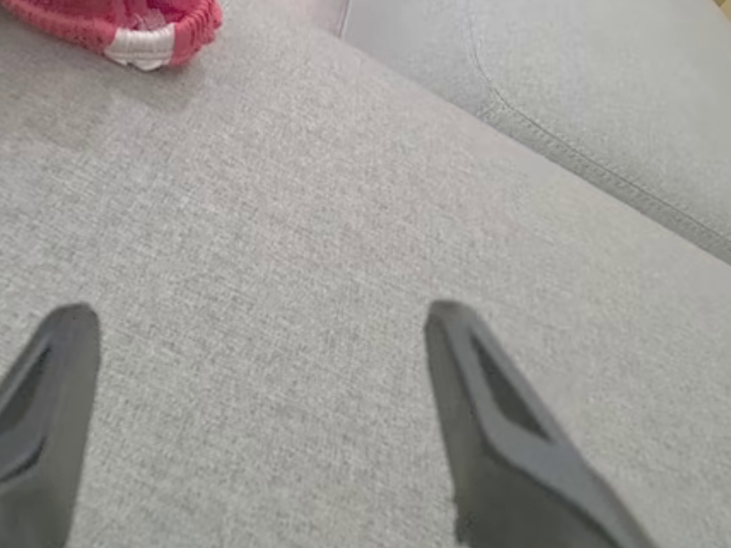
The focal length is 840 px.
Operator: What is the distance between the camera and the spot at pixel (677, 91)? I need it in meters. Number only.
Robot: 0.746
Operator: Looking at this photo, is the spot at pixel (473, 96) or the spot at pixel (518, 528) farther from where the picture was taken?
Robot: spot at pixel (473, 96)
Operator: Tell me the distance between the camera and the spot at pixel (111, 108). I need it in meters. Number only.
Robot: 0.243
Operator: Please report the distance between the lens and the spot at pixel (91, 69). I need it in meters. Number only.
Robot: 0.251
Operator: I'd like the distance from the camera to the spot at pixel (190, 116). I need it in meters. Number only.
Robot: 0.263
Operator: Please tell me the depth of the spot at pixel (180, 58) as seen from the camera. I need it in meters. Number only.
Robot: 0.267
